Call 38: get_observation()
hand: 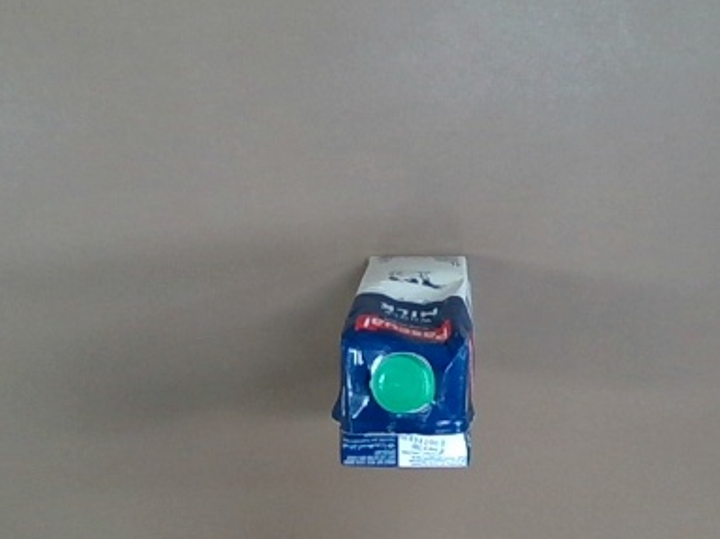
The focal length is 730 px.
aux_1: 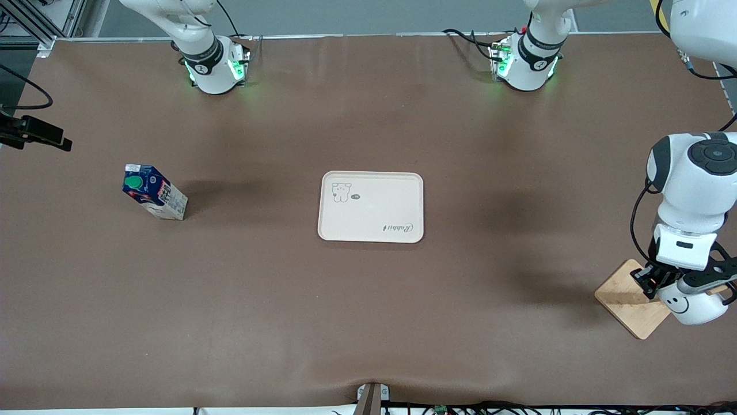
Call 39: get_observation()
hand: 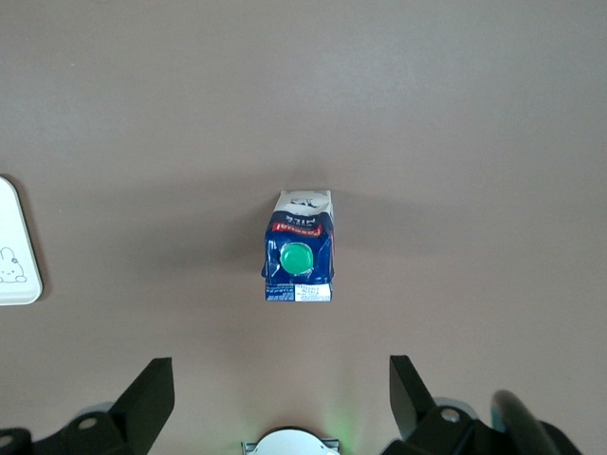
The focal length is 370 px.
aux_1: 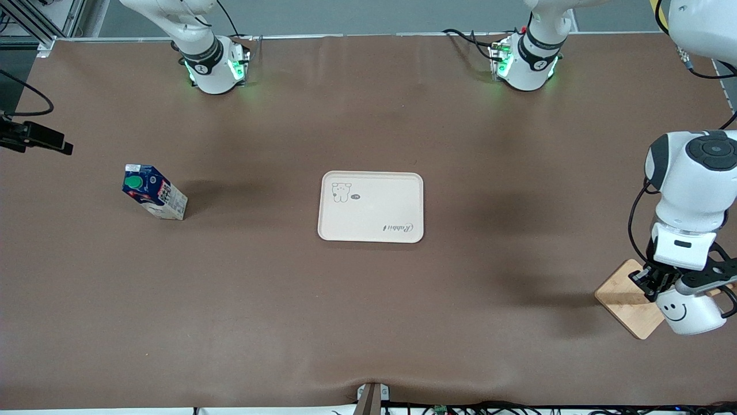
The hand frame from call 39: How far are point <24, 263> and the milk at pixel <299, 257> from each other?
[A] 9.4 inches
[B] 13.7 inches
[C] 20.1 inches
[C] 20.1 inches
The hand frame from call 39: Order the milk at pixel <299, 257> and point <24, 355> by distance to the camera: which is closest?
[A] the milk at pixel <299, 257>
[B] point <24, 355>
[A] the milk at pixel <299, 257>
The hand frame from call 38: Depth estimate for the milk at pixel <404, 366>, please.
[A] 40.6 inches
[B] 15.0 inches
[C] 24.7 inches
[B] 15.0 inches
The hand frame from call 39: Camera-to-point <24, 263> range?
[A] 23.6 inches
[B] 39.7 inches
[A] 23.6 inches
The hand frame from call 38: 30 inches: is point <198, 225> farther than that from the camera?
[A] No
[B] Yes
[A] No
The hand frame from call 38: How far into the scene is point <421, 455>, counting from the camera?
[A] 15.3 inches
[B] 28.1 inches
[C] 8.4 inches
[A] 15.3 inches
